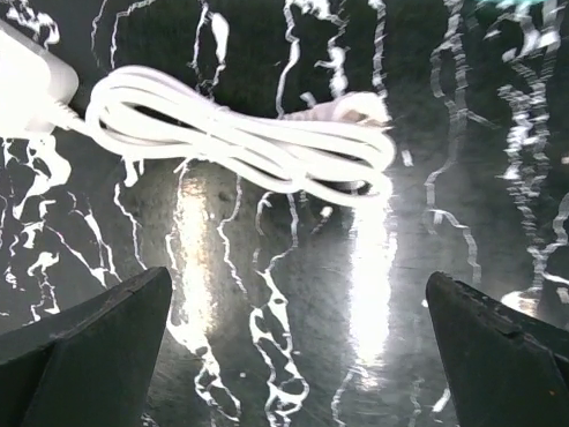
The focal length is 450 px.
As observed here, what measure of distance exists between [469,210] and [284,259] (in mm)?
121

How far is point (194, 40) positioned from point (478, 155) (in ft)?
0.605

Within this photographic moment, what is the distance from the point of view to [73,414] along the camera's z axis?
8.7cm

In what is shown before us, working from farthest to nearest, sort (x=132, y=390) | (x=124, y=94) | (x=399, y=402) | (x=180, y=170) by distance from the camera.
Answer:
1. (x=399, y=402)
2. (x=180, y=170)
3. (x=124, y=94)
4. (x=132, y=390)

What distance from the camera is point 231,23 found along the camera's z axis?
0.266m

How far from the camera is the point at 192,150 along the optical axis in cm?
25.2

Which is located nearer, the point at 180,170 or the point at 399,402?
the point at 180,170

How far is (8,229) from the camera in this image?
0.944 feet

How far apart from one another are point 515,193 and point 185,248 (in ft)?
0.693

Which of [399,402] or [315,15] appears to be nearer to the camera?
[315,15]

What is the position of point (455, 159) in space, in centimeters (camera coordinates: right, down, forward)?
(10.6, -3.3, 27.4)

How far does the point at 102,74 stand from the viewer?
0.272 metres

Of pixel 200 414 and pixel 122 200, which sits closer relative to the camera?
pixel 122 200

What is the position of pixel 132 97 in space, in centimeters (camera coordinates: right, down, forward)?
(-8.1, -6.2, 24.5)

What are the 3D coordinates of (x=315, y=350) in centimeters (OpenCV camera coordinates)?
(2.1, 9.1, 29.5)

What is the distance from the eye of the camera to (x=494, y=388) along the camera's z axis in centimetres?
9.5

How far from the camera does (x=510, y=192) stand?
276 mm

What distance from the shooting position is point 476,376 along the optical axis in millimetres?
106

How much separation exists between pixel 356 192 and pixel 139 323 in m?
0.176

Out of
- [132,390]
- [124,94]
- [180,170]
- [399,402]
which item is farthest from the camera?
[399,402]

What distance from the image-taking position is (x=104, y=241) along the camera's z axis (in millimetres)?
287

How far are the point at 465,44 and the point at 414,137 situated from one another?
0.203ft

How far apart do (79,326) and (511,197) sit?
263mm
